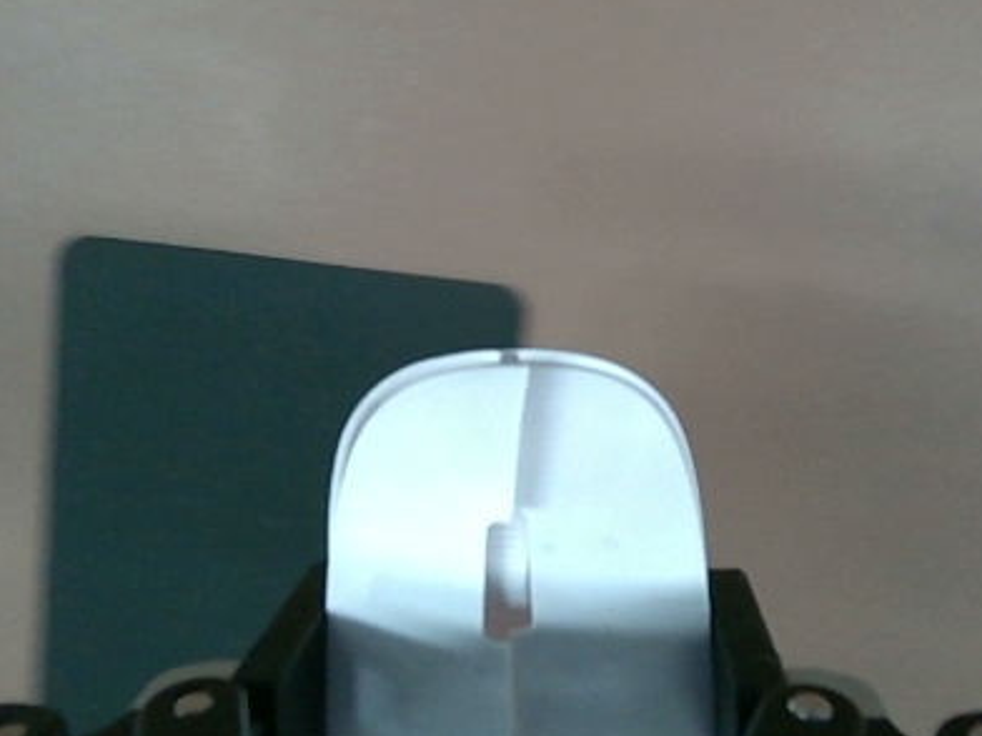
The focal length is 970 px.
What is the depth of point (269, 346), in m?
0.340
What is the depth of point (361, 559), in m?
0.132
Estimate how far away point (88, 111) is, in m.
0.326
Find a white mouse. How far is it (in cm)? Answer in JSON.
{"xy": [519, 667], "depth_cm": 13.0}
